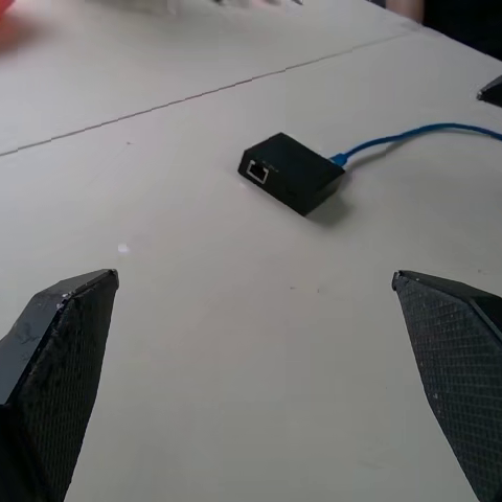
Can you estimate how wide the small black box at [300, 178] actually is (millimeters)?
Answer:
59 mm
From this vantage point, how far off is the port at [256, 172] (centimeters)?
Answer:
27.0 cm
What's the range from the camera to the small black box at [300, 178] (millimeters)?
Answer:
261 mm
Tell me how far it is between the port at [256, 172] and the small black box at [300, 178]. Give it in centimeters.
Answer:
2.9 cm
